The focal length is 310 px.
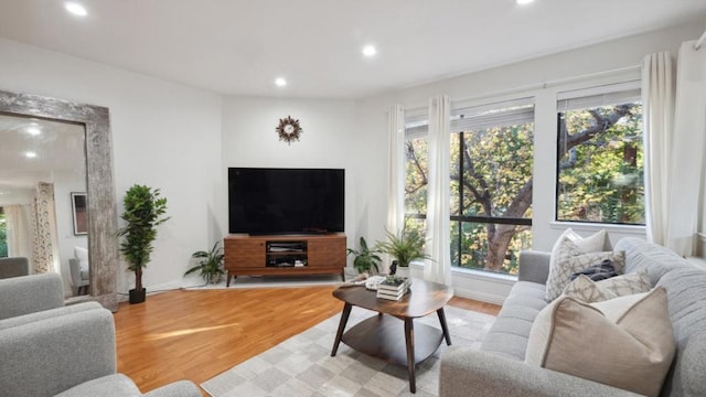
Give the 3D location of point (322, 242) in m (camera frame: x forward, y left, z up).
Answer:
(4.26, 0.41, -0.59)

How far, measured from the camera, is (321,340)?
263cm

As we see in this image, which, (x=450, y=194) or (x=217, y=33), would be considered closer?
(x=217, y=33)

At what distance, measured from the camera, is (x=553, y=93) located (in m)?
3.20

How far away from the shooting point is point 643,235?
2.84 m

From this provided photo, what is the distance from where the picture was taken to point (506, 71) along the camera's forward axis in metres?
3.44

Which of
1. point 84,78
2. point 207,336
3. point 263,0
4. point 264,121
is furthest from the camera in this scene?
point 264,121

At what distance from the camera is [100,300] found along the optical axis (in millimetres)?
3307

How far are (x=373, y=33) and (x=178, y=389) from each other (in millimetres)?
2771

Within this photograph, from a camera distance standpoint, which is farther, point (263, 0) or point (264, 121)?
point (264, 121)

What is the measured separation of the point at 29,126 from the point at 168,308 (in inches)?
86.6

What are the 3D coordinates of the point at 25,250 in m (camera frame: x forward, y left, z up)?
(2.93, 3.05, -0.49)

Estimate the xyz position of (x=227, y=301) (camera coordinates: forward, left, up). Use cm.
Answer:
(359, 143, -118)

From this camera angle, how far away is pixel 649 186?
269 cm

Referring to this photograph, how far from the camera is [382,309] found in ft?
6.93

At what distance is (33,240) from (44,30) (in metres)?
1.90

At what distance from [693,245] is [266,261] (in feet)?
13.9

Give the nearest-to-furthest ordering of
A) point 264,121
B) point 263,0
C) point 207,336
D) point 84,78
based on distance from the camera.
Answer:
point 263,0
point 207,336
point 84,78
point 264,121

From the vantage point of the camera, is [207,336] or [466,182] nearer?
[207,336]

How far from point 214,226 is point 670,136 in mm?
5074

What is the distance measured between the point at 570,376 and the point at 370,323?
1.87 metres

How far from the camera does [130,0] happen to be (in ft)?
7.41

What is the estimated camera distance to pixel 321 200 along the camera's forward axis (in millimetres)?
4449
